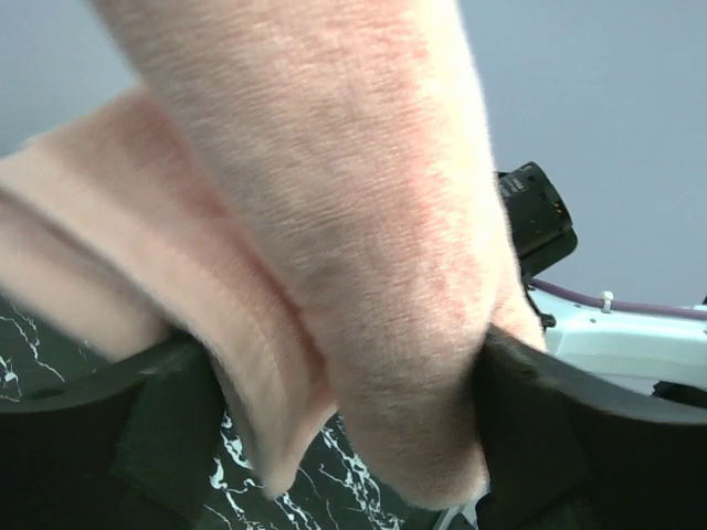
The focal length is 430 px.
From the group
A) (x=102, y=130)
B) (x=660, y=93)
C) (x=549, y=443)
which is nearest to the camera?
(x=549, y=443)

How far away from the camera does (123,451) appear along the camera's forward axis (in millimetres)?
72

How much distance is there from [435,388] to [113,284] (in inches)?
3.28

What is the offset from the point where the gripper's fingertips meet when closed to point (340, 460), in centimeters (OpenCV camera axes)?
(-1.7, 23.6, 42.1)

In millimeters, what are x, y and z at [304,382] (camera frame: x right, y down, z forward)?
(-14, 32, 121)

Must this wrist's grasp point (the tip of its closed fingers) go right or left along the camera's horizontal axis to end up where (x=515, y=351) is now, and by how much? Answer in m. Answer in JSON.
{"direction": "right", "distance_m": 0.041}

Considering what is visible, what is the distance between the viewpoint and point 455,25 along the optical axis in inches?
3.76

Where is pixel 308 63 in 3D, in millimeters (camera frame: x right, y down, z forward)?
(-9, -42, 87)

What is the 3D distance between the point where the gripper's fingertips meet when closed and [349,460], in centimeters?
49.4

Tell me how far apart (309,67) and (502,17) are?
67.4 centimetres

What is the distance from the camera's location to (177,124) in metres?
0.092

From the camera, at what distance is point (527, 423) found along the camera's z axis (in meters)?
0.089

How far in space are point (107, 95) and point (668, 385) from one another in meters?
0.784

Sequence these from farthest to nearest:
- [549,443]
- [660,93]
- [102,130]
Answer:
[660,93]
[102,130]
[549,443]

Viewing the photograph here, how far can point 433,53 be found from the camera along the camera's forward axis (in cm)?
9.1

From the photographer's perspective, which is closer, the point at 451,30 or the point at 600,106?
the point at 451,30

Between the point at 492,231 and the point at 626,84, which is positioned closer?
the point at 492,231

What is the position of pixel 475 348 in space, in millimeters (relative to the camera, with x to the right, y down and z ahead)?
(32, 21, 113)

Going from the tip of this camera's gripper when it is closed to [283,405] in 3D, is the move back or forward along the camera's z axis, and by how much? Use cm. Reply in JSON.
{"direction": "back", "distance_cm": 3.2}

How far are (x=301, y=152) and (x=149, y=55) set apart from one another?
0.036 meters

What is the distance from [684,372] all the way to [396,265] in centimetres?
36.7

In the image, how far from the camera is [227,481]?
448 millimetres

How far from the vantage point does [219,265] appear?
105 millimetres

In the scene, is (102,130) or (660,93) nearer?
(102,130)

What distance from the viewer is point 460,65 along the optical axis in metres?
0.096

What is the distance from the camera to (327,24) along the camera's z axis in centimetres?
8.5
